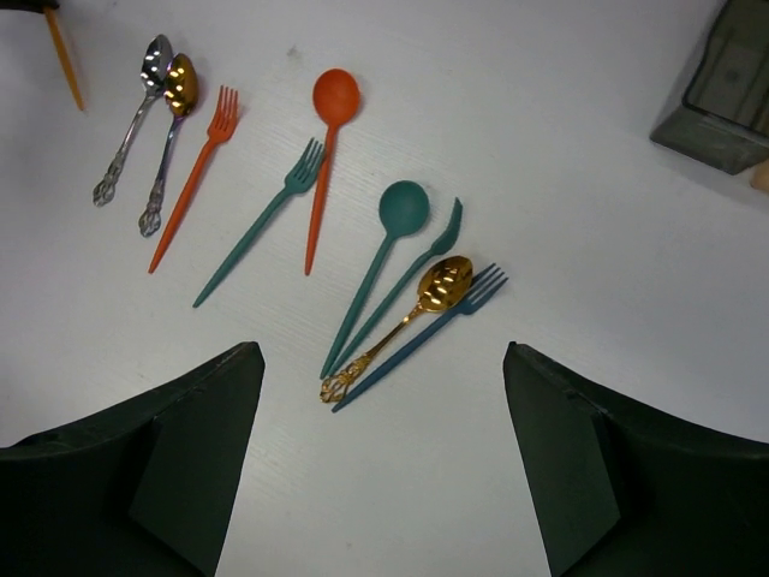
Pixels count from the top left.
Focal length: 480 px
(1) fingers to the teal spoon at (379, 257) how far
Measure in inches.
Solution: It's 9.6 inches.
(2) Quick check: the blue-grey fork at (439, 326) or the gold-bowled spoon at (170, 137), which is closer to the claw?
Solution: the blue-grey fork
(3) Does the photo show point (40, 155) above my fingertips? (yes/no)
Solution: Yes.
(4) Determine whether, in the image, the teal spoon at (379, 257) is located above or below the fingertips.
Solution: In the image, the teal spoon at (379, 257) is above the fingertips.
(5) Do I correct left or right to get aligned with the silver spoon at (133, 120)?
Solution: Confirmed: left.
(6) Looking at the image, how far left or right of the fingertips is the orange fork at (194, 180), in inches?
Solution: 6.5 inches left.
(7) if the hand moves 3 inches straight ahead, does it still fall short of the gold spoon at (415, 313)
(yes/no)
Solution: Yes
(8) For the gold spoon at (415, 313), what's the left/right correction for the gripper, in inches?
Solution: For the gold spoon at (415, 313): 1.1 inches right.
